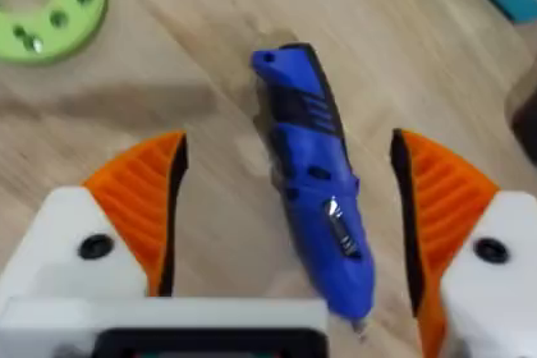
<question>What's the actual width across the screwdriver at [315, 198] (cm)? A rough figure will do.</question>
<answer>5 centimetres</answer>
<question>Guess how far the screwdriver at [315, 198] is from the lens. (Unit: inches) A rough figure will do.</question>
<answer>12 inches</answer>
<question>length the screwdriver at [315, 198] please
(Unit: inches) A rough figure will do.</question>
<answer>8 inches</answer>
